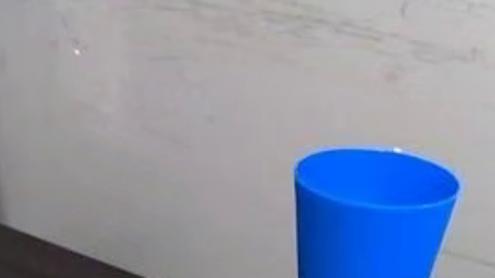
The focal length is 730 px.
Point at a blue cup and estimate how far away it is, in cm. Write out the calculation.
Pixel: (374, 212)
Edges: (299, 264), (433, 264)
Size in the image = 433 - 299 = 134 px
Physical size ≈ 5.1 cm
Distance = focal length · physical size / size in the image = 730 · 5.1 / 134 = 27.8 cm
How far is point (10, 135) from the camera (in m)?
1.02
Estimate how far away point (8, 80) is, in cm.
97.7
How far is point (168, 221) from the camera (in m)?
0.90
